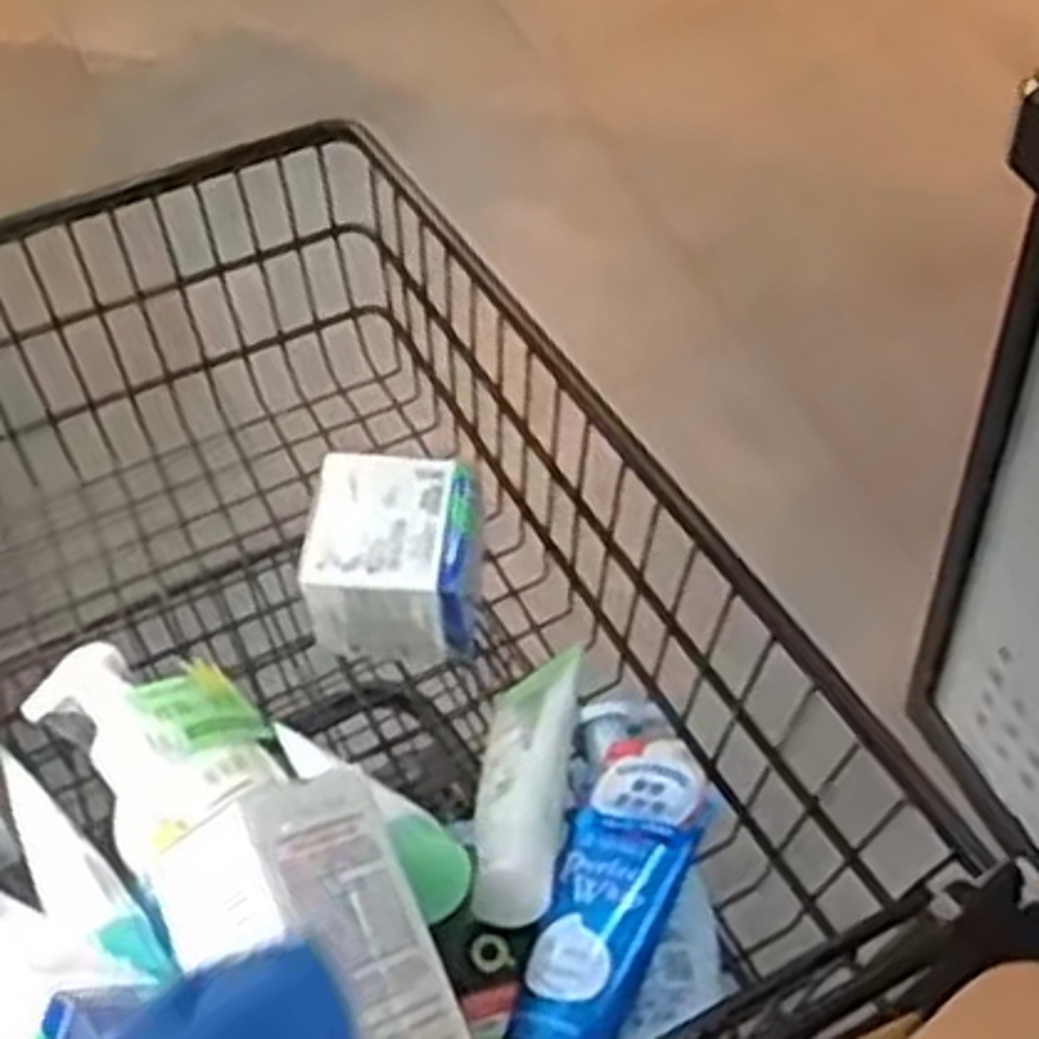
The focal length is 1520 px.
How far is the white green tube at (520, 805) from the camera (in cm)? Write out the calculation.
Opposite edges: (538, 668), (508, 930)
Real size ≈ 12.4 cm
Apparent size = √((538 - 508)² + (930 - 668)²) = 264 px
Distance = focal length × real size / apparent size = 1520 × 12.4 / 264 = 71.4 cm
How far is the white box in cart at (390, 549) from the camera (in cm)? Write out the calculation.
Opposite edges: (412, 457), (412, 672)
Real size ≈ 11.1 cm
Apparent size = 672 - 457 = 215 px
Distance = focal length × real size / apparent size = 1520 × 11.1 / 215 = 78.5 cm
